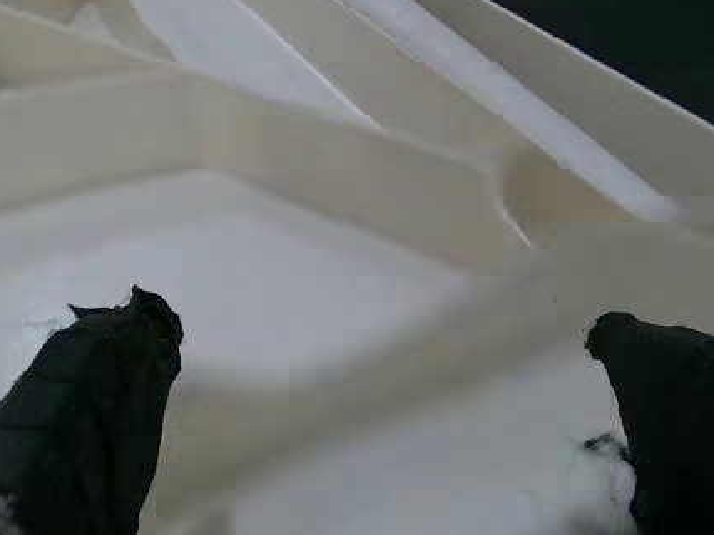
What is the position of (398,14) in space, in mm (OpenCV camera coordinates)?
(14, -84, 226)

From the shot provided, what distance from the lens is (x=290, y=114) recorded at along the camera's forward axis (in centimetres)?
19.0

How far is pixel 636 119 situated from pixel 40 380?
16.1cm

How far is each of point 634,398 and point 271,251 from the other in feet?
0.321

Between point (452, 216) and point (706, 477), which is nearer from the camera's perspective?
point (706, 477)

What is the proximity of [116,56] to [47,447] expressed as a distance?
0.580 ft

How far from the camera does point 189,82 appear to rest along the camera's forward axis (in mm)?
198

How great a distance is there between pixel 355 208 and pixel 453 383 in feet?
0.210

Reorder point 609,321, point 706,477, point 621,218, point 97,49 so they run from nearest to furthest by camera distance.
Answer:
point 706,477
point 609,321
point 621,218
point 97,49

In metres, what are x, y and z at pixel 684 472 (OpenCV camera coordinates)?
(0.038, 0.024, 0.081)

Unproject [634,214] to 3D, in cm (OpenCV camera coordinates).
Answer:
(6.2, -1.2, 15.3)

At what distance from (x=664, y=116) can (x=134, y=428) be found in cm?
15.3

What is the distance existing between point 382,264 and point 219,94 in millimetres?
73

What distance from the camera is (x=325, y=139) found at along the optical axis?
18.6cm

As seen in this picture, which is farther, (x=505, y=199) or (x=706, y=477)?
(x=505, y=199)

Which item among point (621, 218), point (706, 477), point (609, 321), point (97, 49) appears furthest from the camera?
point (97, 49)

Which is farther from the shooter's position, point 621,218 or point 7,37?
point 7,37

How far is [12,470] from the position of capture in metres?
0.061

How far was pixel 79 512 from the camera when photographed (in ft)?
0.224

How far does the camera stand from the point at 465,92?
0.197m

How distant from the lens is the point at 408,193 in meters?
0.178

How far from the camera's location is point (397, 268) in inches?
6.56

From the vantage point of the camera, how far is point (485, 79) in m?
0.201
